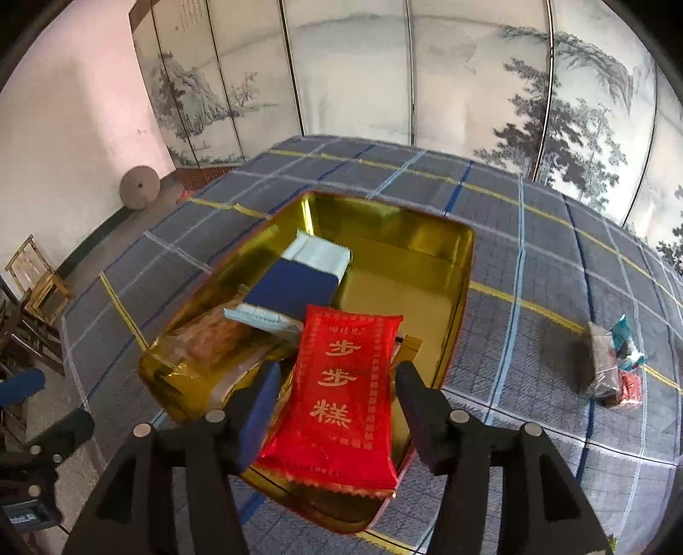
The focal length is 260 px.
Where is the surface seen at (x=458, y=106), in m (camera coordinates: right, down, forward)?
(0.428, -0.662, 0.671)

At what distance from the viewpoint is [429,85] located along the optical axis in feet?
2.185

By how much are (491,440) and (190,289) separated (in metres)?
0.286

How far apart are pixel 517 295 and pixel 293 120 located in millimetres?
1193

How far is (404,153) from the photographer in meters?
0.455

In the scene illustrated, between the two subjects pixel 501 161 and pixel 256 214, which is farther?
pixel 501 161

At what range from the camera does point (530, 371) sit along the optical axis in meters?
0.159

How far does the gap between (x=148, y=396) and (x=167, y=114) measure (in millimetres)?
2075

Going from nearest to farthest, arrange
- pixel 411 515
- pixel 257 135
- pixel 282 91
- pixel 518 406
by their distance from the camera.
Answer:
1. pixel 411 515
2. pixel 518 406
3. pixel 282 91
4. pixel 257 135

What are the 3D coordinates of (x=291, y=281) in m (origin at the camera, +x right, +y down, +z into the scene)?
(-0.033, -0.010, 0.191)

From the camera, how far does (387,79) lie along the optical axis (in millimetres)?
717

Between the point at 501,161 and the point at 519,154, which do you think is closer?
the point at 519,154

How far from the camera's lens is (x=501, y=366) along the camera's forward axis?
168 mm

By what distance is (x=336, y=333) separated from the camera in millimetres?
147

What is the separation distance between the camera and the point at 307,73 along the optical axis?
2.605 ft

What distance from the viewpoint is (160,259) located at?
30.1 cm

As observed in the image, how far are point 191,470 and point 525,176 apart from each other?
3.489ft
